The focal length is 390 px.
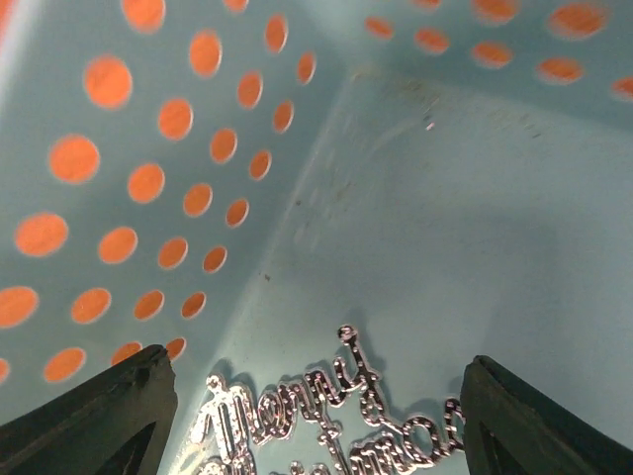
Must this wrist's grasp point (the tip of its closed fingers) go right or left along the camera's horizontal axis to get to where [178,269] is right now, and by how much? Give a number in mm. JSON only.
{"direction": "left", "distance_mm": 37}

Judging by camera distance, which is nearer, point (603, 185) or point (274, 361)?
point (603, 185)

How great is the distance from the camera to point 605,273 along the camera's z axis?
9.2 centimetres

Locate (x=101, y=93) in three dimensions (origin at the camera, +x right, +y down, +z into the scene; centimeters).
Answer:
(-3.7, -2.5, 6.7)

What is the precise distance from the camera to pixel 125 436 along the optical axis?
3.10 inches

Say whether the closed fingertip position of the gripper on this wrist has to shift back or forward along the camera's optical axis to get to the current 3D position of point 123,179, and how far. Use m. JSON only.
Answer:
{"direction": "back", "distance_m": 0.019}

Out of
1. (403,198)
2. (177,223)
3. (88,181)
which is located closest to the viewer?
(88,181)

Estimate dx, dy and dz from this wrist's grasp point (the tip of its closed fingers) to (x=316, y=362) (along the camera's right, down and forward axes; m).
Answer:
(-0.002, 0.006, 0.022)

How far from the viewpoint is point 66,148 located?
0.216 ft

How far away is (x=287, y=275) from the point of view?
0.411ft

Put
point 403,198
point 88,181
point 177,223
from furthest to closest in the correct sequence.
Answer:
1. point 403,198
2. point 177,223
3. point 88,181

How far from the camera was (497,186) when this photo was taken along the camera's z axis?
0.104 metres

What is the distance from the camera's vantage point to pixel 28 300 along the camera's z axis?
0.233ft

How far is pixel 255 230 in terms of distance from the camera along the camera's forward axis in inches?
4.71

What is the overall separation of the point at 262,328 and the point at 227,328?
13 mm

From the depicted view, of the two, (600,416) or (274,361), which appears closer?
(600,416)

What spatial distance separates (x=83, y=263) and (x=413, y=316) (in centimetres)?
8.2

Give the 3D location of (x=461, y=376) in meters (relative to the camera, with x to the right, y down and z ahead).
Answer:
(0.038, 0.037, 0.102)

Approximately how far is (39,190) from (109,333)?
39 mm

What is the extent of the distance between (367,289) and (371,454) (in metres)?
0.046

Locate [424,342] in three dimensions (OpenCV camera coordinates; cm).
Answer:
(3.0, 2.9, 10.6)

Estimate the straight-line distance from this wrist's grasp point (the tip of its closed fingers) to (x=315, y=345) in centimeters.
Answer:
2.3

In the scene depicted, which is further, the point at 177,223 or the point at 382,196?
the point at 382,196

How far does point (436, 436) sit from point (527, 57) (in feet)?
0.319

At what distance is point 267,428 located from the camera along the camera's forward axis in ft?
0.397

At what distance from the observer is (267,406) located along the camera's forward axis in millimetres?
122

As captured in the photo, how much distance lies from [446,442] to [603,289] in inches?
2.16
